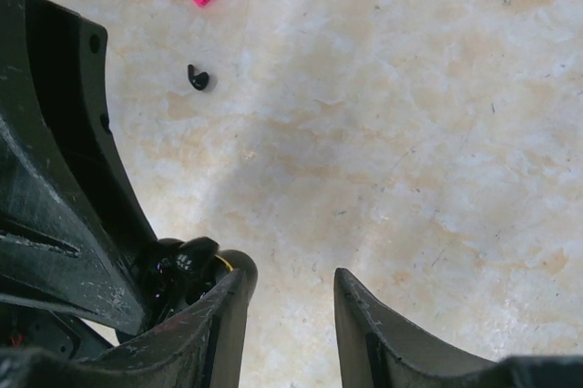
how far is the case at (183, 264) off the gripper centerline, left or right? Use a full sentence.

The off-center distance of the case at (183, 264) from the gripper centerline is 1.6 inches left.

